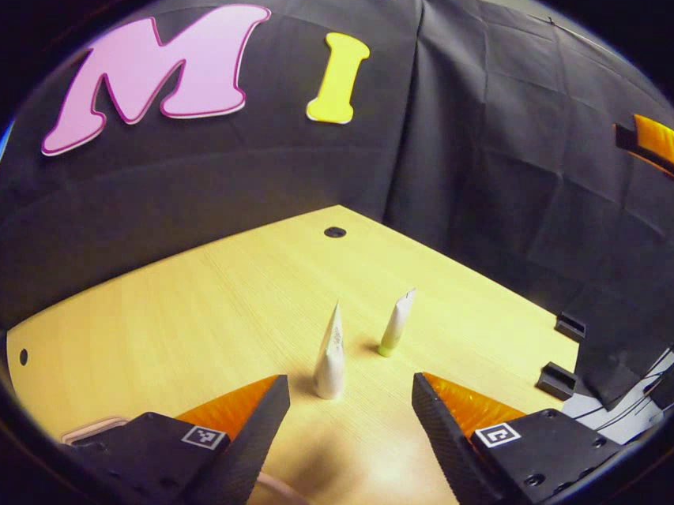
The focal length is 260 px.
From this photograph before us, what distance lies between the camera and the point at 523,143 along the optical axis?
458 millimetres

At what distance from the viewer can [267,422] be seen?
8.6 centimetres

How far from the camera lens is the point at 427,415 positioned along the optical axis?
90 mm

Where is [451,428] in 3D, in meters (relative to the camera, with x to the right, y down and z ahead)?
(0.042, 0.074, 0.065)

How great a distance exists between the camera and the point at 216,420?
7.1cm

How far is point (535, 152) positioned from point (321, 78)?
1.821 ft

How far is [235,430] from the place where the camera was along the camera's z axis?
66 millimetres

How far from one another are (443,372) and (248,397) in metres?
0.24

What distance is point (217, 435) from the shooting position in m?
0.06

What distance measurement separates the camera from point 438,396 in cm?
9.3

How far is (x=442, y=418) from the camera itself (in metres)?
0.07

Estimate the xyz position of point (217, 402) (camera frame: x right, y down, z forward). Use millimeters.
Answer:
(-55, 76, 86)

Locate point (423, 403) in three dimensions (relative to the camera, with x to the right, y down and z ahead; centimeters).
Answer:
(4.3, 8.6, 10.0)

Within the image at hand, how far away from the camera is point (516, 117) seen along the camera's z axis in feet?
1.41
